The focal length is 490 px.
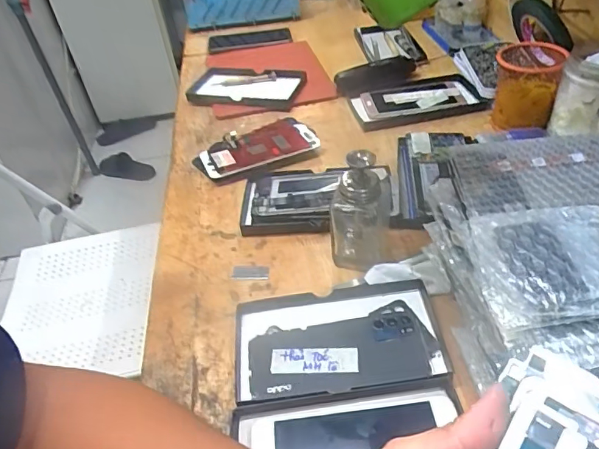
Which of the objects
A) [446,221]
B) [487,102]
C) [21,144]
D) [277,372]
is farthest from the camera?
[21,144]

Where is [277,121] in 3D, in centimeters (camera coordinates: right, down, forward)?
(-3.1, -15.2, 72.3)

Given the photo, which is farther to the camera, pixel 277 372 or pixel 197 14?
pixel 197 14

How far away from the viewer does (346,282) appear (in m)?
0.488

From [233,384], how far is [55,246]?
0.696 m

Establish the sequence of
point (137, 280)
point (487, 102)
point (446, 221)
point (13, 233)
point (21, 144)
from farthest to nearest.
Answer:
point (21, 144) → point (13, 233) → point (137, 280) → point (487, 102) → point (446, 221)

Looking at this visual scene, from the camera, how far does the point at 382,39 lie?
933 mm

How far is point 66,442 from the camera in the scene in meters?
0.314

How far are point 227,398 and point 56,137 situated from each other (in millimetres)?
1633

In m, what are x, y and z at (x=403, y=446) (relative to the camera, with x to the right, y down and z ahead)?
(0.052, 0.110, 0.239)

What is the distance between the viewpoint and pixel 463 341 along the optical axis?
1.261ft

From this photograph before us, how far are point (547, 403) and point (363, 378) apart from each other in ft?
0.616

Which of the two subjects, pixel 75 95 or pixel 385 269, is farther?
pixel 75 95

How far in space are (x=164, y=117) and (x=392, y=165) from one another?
1413 millimetres

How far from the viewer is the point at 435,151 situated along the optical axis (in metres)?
0.607

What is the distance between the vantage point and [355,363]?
41.9 cm

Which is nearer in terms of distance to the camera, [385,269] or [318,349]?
[318,349]

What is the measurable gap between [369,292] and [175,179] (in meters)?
0.316

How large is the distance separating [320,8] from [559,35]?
1.822ft

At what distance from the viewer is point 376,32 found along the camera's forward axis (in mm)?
938

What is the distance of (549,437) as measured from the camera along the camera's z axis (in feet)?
0.740

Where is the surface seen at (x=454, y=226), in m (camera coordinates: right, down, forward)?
(0.119, 0.002, 0.370)

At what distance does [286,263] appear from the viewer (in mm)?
518
